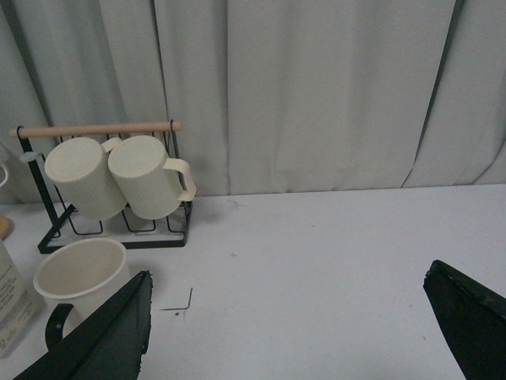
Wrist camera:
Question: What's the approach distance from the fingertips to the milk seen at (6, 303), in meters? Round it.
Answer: The gripper's remaining advance to be level with the milk seen at (6, 303) is 0.17 m.

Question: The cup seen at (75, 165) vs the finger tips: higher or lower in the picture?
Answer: In the picture, the cup seen at (75, 165) appears higher than the finger tips.

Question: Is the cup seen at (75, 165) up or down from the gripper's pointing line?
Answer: For pointing at the cup seen at (75, 165), the required vertical shift in the gripper's frame is down.

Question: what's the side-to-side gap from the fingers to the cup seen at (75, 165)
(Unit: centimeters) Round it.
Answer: In the left-right direction, the cup seen at (75, 165) is displaced from the claw by 23 cm left.

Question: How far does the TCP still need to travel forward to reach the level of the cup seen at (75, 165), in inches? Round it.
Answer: The approach-axis offset between the TCP and the cup seen at (75, 165) is 12 in.

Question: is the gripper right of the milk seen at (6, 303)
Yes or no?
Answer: Yes.

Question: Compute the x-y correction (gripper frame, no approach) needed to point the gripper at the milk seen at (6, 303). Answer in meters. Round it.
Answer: The sideways and vertical offset from the gripper's axis to the milk seen at (6, 303) is 0.26 m left and 0.20 m down.

